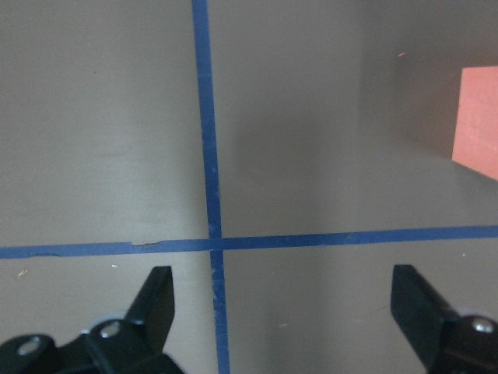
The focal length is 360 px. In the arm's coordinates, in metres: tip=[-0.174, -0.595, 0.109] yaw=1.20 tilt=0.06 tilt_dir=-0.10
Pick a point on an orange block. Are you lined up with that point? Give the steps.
Orange block: at (476, 135)
Spot straight below the gripper: (271, 198)
Error right in the picture ~ 0.129 m
Error up in the picture ~ 0.047 m
Picture right, in the arm's axes = (cos(yaw), sin(yaw)) = (cos(1.20), sin(1.20)) = (0.362, 0.932)
Picture up, in the arm's axes = (-sin(yaw), cos(yaw)) = (-0.932, 0.362)
Move = error right * picture right + error up * picture up = 0.129 * (0.362, 0.932) + 0.047 * (-0.932, 0.362) = (0.003, 0.137) m
Target = tip + move = (-0.174, -0.595) + (0.003, 0.137) = (-0.171, -0.458) m
Length of the move = sqrt(0.003**2 + 0.137**2) = 0.137 m
Lined up (within 0.02 m)? 0.137 >= 0.02, so no
